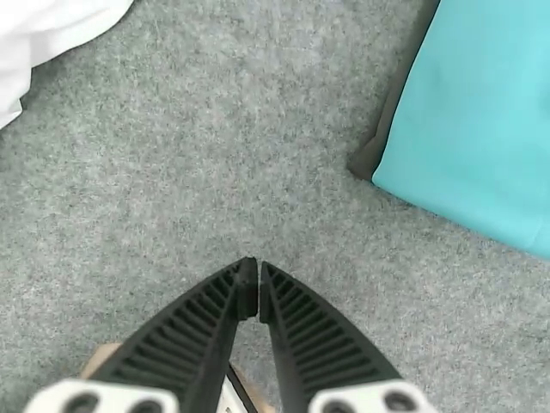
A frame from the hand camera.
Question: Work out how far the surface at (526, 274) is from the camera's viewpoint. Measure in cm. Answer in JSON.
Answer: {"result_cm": 28.3}

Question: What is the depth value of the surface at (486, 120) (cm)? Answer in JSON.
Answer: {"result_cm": 22.5}

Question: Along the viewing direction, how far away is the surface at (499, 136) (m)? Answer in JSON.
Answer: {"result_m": 0.225}

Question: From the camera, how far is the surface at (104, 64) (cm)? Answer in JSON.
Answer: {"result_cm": 22.9}

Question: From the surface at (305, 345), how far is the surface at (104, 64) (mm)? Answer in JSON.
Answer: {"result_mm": 210}

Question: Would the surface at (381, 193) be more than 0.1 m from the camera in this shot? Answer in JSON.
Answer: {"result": true}

